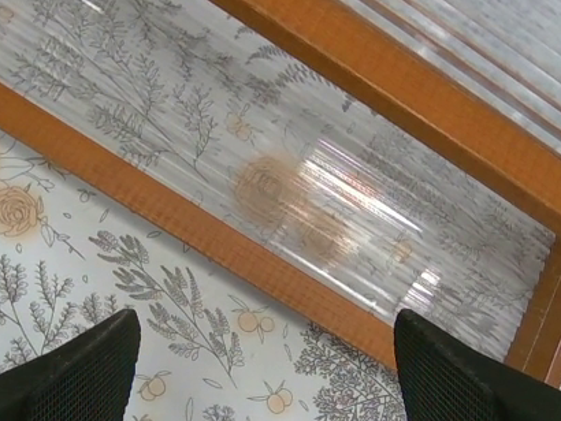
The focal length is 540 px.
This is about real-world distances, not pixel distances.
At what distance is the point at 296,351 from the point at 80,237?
0.135m

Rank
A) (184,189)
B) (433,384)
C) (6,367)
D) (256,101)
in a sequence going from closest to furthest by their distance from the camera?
(433,384) < (6,367) < (184,189) < (256,101)

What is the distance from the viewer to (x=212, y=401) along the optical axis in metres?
0.282

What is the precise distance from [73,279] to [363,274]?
163mm

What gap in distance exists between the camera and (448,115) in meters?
0.168

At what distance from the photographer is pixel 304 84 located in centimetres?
33.7

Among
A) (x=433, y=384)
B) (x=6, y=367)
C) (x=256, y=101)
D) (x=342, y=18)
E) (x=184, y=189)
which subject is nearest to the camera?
(x=433, y=384)

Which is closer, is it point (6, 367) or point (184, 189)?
point (6, 367)

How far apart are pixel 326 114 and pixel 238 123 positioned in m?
0.055

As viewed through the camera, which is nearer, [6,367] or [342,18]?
[342,18]

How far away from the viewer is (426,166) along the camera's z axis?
0.343 m

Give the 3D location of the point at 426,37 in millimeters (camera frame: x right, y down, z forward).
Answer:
(98, -116, 374)

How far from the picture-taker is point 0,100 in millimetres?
272

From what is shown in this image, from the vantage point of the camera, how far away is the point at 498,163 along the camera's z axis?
0.168 m

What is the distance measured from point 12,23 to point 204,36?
4.22 inches

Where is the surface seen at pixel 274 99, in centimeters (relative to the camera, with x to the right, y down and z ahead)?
(-0.4, -6.7, 33.0)

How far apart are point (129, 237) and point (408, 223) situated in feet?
0.545

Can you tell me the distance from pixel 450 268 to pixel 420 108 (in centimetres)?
18.9

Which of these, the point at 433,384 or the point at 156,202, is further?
the point at 156,202

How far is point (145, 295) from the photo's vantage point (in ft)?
0.943

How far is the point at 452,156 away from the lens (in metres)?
0.171

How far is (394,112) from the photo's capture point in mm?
168

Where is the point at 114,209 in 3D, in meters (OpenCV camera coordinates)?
(-0.091, 0.000, 0.295)
